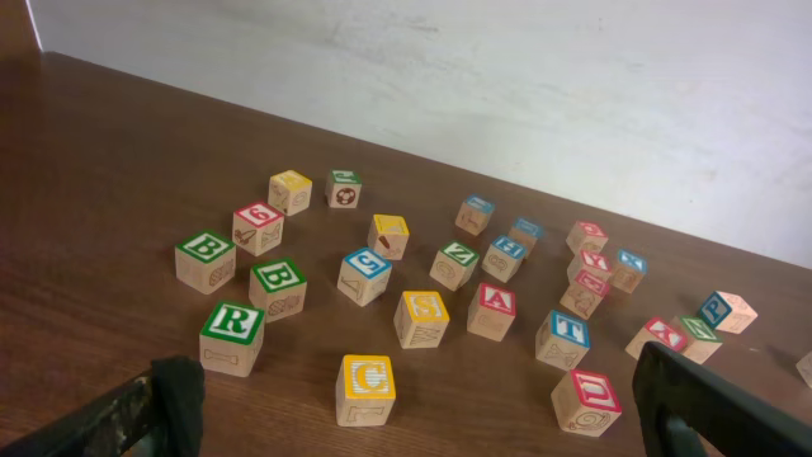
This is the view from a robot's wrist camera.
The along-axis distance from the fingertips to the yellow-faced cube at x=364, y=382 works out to 105mm.
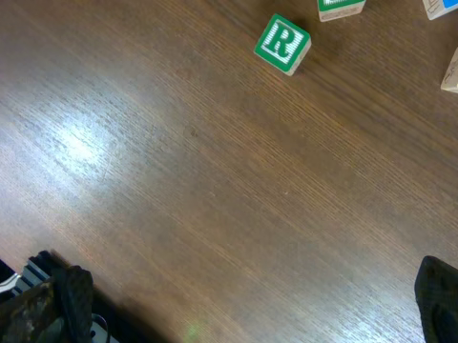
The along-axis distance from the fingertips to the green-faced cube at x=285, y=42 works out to 164mm.
